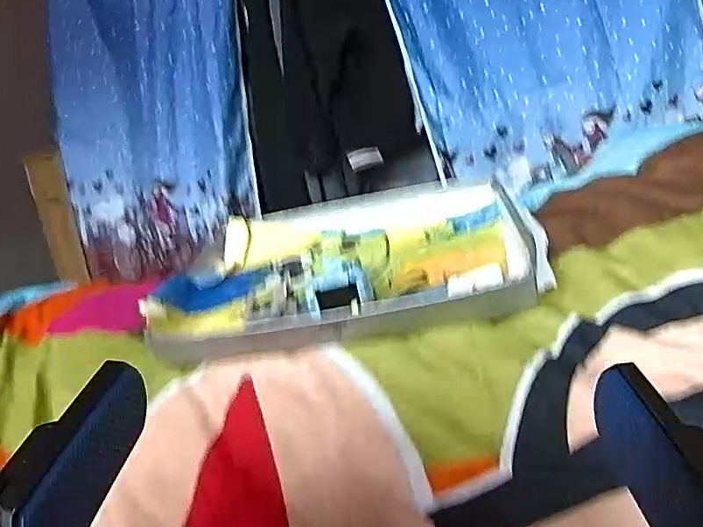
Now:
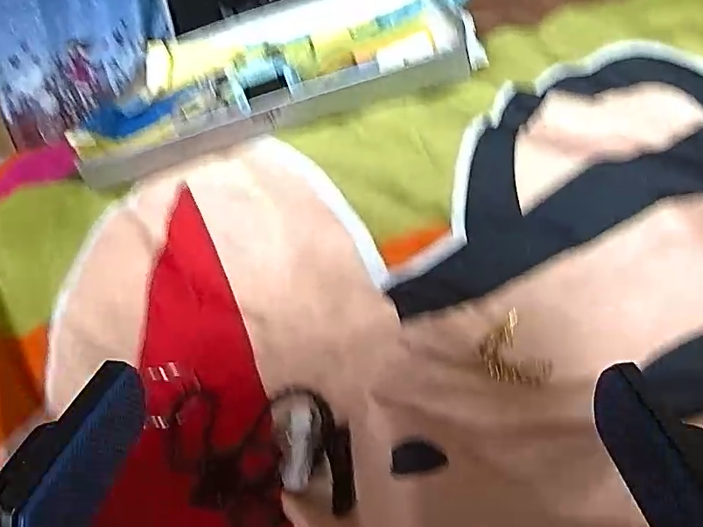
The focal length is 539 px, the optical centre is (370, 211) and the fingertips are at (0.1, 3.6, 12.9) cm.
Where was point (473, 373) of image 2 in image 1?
out of view
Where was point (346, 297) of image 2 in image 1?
[389, 516]
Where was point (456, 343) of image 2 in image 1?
out of view
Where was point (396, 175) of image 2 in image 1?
[453, 403]
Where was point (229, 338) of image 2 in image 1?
out of view
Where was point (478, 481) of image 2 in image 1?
out of view
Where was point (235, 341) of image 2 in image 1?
out of view
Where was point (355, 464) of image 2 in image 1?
out of view
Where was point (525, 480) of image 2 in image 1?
out of view
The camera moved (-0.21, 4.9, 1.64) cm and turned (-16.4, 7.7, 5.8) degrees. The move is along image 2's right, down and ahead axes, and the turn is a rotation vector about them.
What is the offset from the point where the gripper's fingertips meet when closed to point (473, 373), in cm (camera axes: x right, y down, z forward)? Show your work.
In image 1: out of view, so can't triangulate
Estimated depth ≈ 29.3 cm
Right of the camera ≈ 5.9 cm
Down from the camera ≈ 9.2 cm
Offset = (right, down, depth) − fingertips = (5.9, 9.2, 29.3) − (0.1, 3.6, 12.9) = (5.8, 5.6, 16.4) cm
If I closed now, would that point be between the fingertips? no
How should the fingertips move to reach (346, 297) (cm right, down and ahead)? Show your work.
In image 1: (389, 516)
Lens distortion: too large to triangulate
Estimated depth ≈ 35.5 cm
Right of the camera = (x − centre x) × depth / focal length = (346 − 370) × 35.5 / 539 = -1.6 cm
Down from the camera = (y − centre y) × depth / focal length = (297 − 211) × 35.5 / 539 = 5.7 cm
Offset = (right, down, depth) − fingertips = (-1.6, 5.7, 35.5) − (0.1, 3.6, 12.9) = (-1.7, 2.1, 22.6) cm
If I closed now, would that point be between the fingertips? no
